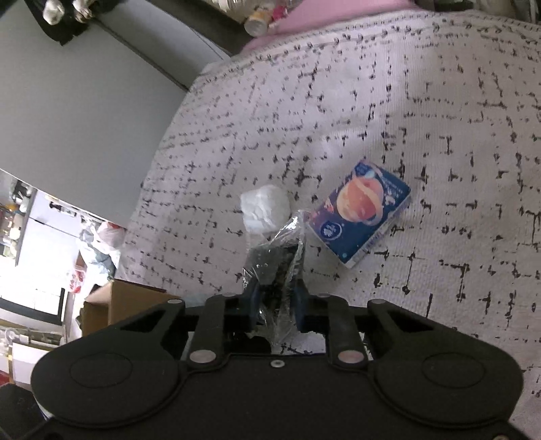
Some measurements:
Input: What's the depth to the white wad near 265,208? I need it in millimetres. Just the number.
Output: 220
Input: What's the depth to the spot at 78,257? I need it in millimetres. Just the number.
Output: 1876
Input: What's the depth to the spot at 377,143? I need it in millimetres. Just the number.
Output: 202
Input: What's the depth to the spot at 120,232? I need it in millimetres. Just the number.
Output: 1225
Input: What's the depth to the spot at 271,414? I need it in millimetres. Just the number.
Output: 39
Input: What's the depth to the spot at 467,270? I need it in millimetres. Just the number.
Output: 128
